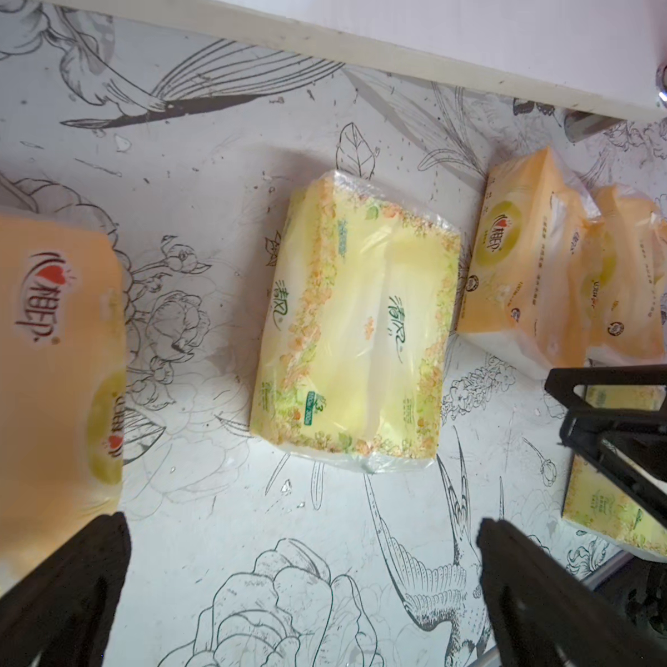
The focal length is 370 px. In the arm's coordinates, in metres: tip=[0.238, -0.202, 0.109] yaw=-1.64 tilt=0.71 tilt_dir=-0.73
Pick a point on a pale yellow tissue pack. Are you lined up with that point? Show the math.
Pale yellow tissue pack: pixel (349, 378)
Going straight down, the gripper lands at: (209, 449)
Error right in the picture ≈ 0.058 m
Error up in the picture ≈ 0.033 m
Picture right, in the arm's axes = (cos(yaw), sin(yaw)) = (cos(-1.64), sin(-1.64)) = (-0.069, -0.998)
Picture up, in the arm's axes = (-sin(yaw), cos(yaw)) = (0.998, -0.069)
Move = error right × picture right + error up × picture up = 0.058 × (-0.069, -0.998) + 0.033 × (0.998, -0.069) = (0.029, -0.060) m
New position = tip + move = (0.238, -0.202) + (0.029, -0.060) = (0.267, -0.262) m
Length of the move = √(0.029² + (-0.060)²) = 0.067 m
Lined up (within 0.02 m)? 0.067 ≥ 0.02, so no
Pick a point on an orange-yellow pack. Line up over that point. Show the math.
Orange-yellow pack: pixel (527, 299)
Going straight down, the gripper lands at: (209, 449)
Error right in the picture ≈ 0.198 m
Error up in the picture ≈ 0.077 m
Picture right, in the arm's axes = (cos(yaw), sin(yaw)) = (cos(-1.64), sin(-1.64)) = (-0.069, -0.998)
Picture up, in the arm's axes = (-sin(yaw), cos(yaw)) = (0.998, -0.069)
Move = error right × picture right + error up × picture up = 0.198 × (-0.069, -0.998) + 0.077 × (0.998, -0.069) = (0.063, -0.203) m
New position = tip + move = (0.238, -0.202) + (0.063, -0.203) = (0.301, -0.405) m
Length of the move = √(0.063² + (-0.203)²) = 0.213 m
Lined up to begin with (within 0.02 m)? 0.213 ≥ 0.02, so no
